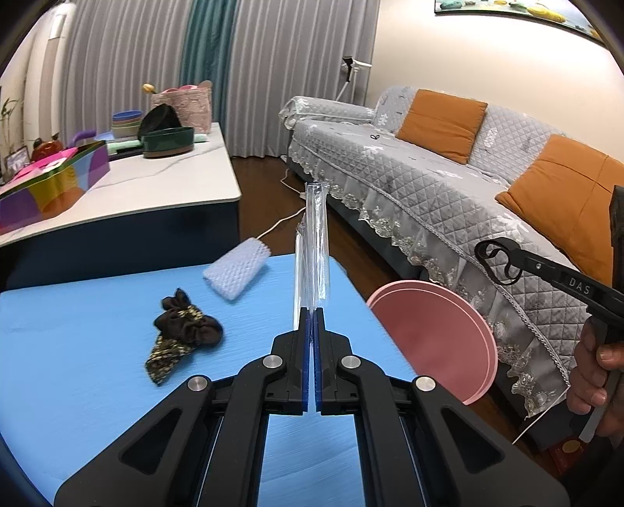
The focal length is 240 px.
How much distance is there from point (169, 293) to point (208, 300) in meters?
0.06

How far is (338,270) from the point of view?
359 millimetres

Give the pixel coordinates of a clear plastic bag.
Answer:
(314,250)

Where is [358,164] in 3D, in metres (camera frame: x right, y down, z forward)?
(0.181, -0.353, 0.887)

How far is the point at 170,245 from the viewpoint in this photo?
11.24 inches

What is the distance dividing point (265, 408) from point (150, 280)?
300 mm

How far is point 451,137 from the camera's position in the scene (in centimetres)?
99.1

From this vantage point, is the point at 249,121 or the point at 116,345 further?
the point at 249,121

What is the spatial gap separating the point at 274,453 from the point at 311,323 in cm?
14.2

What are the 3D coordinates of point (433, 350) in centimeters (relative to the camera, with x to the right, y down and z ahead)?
(25.5, 20.3, 43.1)

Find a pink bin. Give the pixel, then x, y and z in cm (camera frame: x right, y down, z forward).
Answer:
[441, 332], at (25.9, 15.6, 41.6)

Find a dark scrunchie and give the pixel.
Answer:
(183,332)

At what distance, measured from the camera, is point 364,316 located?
29.0 centimetres

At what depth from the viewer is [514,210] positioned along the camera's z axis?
0.45 meters

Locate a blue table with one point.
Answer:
(98,332)

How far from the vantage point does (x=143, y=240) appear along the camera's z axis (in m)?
0.26

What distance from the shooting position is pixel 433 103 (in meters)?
1.05

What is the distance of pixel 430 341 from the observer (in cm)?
43.5

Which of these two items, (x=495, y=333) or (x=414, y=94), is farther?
(x=414, y=94)

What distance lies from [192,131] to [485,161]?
1263 millimetres

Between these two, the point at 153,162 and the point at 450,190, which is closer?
the point at 153,162
